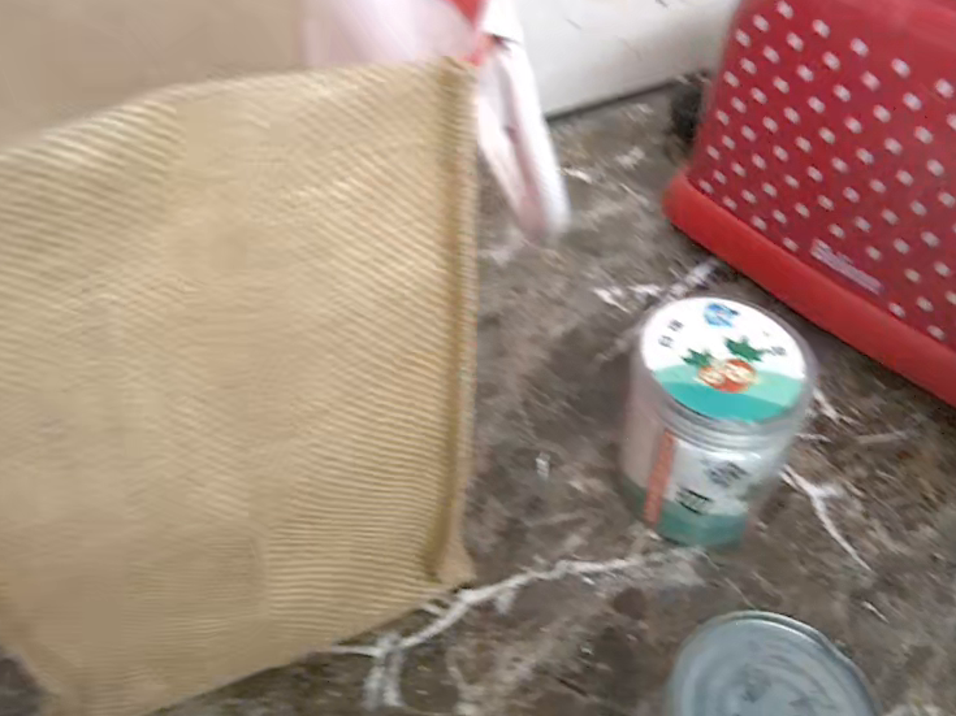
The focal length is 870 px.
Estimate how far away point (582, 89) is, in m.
0.746
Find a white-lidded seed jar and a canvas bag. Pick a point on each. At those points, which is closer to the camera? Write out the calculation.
White-lidded seed jar: at (726, 370), depth ≈ 40.0 cm
Canvas bag: at (137, 241), depth ≈ 25.0 cm
Comparison: 25.0 < 40.0
Closer: canvas bag
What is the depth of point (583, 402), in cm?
49.6
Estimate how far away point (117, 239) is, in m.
0.247
